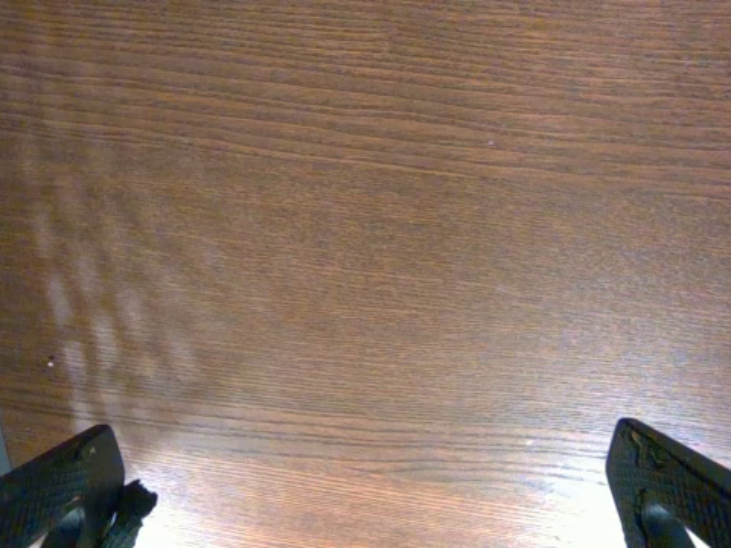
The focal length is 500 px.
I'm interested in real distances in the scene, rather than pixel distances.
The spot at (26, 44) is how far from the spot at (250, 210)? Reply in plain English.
I get 0.140m.
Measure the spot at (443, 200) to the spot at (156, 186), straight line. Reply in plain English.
My estimate is 0.148m.
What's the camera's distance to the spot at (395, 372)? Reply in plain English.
Roughly 0.265m from the viewpoint.
